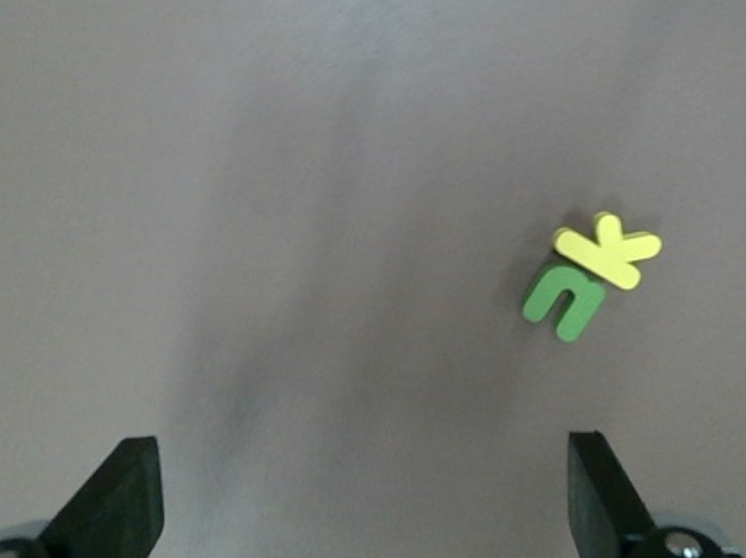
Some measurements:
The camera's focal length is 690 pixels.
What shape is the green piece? Like a lowercase letter n
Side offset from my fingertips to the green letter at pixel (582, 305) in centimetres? Right: 7.3 cm.
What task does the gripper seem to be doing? It seems to be getting ready to pick up or move small toy pieces on a plain surface.
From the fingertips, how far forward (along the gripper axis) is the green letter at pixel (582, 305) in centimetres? Approximately 8.3 cm.
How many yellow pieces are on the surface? There is one yellow piece.
